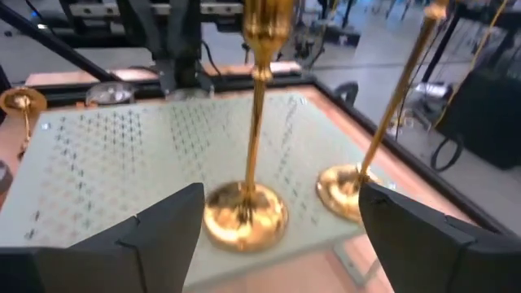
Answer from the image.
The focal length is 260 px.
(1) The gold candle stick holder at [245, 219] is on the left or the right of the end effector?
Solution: left
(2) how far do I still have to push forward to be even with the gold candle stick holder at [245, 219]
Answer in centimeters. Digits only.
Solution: 6
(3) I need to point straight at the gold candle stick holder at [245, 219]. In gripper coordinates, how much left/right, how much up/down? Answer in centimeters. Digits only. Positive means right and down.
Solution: (-2, 6)
